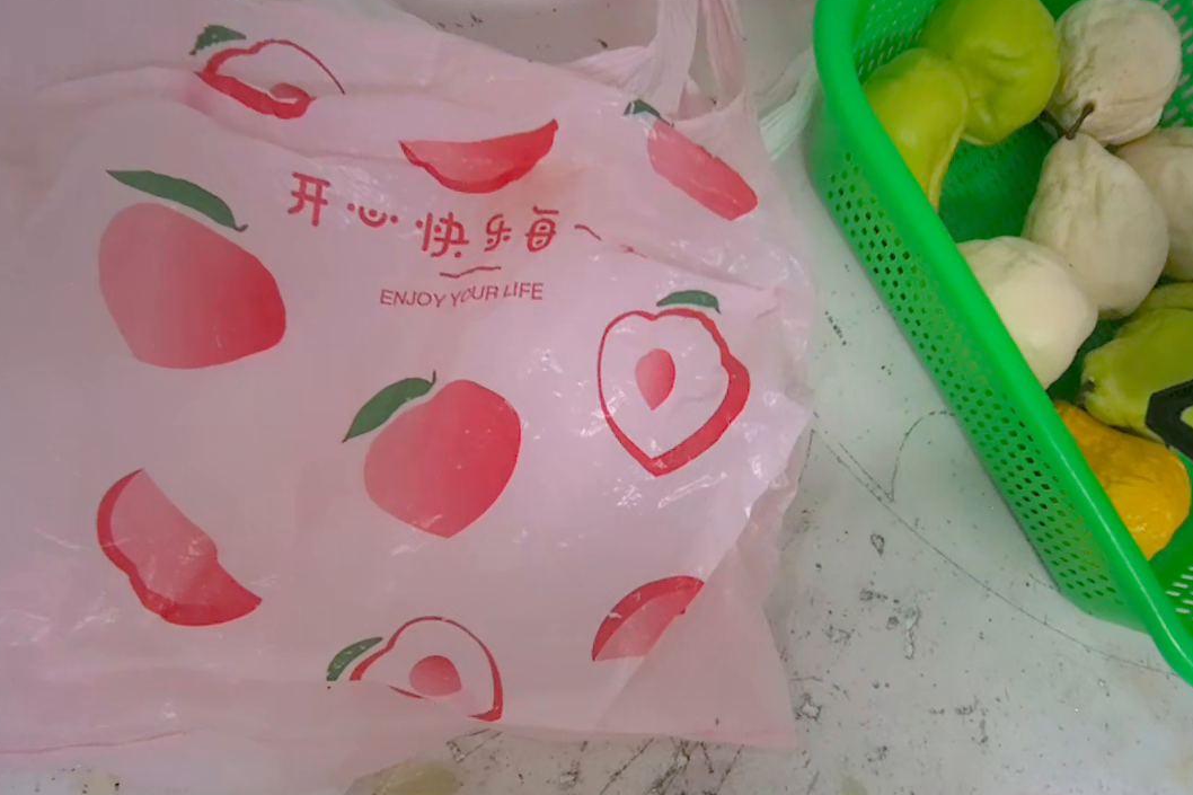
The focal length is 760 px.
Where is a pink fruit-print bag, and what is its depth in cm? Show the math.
Pixel: (369, 408)
Edge pixels: (361, 774), (364, 15)
Span in the image = sqrt((364 - 361)^2 + (774 - 15)^2) = 759 px
Actual span ≈ 25.8 cm
Distance = focal length * actual span / span in the image = 760 * 25.8 / 759 = 25.8 cm
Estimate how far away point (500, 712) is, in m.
0.257
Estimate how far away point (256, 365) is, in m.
0.259
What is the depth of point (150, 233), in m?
0.247
